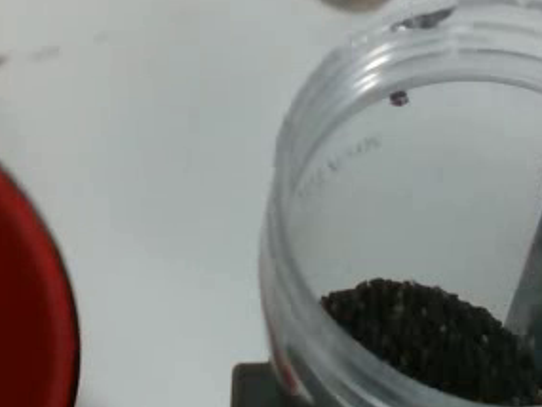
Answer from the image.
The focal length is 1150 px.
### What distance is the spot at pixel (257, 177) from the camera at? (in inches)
~18.5 inches

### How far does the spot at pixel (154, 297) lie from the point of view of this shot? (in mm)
~432 millimeters

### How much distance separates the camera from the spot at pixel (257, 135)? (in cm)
~47.5 centimeters

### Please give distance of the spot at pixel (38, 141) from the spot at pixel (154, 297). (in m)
~0.072 meters

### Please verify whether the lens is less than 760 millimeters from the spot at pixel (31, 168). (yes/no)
yes

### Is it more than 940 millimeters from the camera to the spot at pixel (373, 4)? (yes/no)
no

